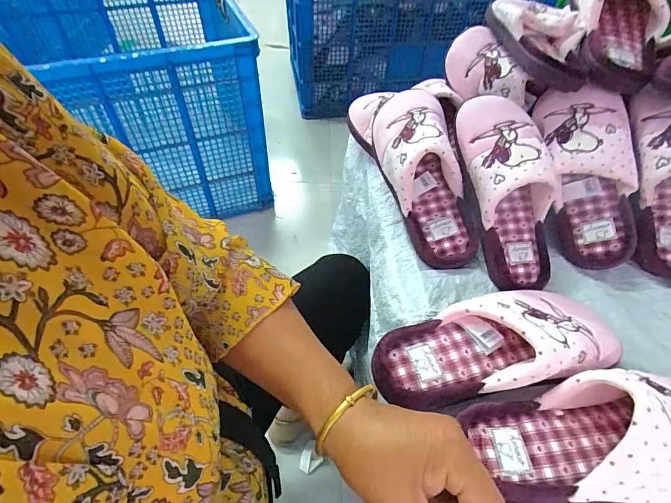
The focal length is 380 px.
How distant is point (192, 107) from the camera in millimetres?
940

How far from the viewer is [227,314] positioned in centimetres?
30.8

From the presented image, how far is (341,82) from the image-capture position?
1.58 metres

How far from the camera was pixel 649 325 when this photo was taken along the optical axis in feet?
1.40

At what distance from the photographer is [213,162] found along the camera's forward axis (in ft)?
3.54

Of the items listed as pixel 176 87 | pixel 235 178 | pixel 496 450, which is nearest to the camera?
pixel 496 450

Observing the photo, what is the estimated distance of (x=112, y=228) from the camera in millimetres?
195

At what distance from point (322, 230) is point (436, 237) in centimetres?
76.3

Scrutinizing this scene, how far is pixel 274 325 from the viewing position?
0.996ft

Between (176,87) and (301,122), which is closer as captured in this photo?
(176,87)

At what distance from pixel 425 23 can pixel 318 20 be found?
19.39 inches

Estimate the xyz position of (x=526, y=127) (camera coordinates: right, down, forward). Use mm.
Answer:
(223, -145, 447)

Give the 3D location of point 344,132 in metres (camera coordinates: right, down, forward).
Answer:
(0.035, -0.469, 1.511)

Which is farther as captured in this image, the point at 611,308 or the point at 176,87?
the point at 176,87

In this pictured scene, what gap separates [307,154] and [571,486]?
1.53m

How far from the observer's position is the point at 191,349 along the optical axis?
0.821 ft

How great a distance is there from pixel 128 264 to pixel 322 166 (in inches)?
56.93

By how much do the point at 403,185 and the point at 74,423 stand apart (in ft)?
1.26

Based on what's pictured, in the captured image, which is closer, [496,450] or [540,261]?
[496,450]

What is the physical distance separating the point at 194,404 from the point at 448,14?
5.713 ft

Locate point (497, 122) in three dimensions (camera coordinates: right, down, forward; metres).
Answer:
(0.192, -0.153, 0.454)

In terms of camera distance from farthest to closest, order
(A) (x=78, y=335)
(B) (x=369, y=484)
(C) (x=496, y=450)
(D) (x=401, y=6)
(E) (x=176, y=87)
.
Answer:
(D) (x=401, y=6) > (E) (x=176, y=87) > (C) (x=496, y=450) > (B) (x=369, y=484) > (A) (x=78, y=335)

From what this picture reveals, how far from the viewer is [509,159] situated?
42.8 cm
